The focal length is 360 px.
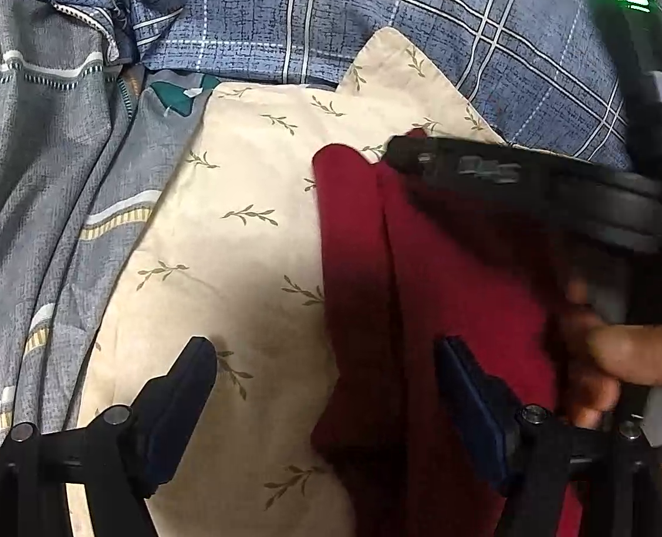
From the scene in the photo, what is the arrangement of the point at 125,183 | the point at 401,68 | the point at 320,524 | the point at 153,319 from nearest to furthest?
the point at 320,524 < the point at 153,319 < the point at 125,183 < the point at 401,68

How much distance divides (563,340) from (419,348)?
0.06 metres

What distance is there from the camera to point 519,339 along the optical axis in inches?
5.19

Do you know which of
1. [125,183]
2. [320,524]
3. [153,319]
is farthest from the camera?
[125,183]

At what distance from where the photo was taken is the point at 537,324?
0.440 ft

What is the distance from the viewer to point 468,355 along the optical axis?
102 millimetres

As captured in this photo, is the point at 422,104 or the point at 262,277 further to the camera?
the point at 422,104

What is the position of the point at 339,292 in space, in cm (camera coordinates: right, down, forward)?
(0.3, 1.0, 14.4)

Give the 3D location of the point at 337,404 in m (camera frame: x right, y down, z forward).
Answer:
(0.002, 0.049, 0.126)

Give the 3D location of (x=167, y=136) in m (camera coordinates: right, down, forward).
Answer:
(-0.089, -0.071, 0.174)

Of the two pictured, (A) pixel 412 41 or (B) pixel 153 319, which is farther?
(A) pixel 412 41

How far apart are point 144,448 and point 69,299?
0.318 feet

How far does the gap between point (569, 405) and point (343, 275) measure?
0.363 feet

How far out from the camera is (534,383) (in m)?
0.12

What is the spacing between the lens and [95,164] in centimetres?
16.8

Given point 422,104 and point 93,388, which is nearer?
point 93,388

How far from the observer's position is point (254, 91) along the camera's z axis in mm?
220

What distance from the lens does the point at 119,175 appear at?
16.6 cm

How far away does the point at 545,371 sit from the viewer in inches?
4.92

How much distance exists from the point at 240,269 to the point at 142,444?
0.09m

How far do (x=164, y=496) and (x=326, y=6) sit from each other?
0.29m

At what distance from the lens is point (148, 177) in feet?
0.53

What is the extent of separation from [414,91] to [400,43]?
0.117ft
